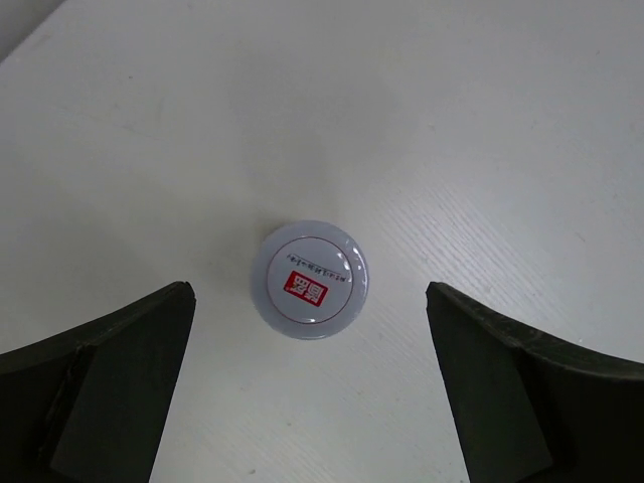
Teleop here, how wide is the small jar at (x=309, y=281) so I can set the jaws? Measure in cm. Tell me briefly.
In reality, the small jar at (x=309, y=281) is 5.9 centimeters wide.
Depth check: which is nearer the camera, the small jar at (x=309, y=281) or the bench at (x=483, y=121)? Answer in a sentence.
Between the bench at (x=483, y=121) and the small jar at (x=309, y=281), the nearer to the camera turns out to be the small jar.
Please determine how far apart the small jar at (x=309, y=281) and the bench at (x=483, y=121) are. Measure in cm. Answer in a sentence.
The distance from the small jar at (x=309, y=281) to the bench at (x=483, y=121) is 20.1 centimeters.
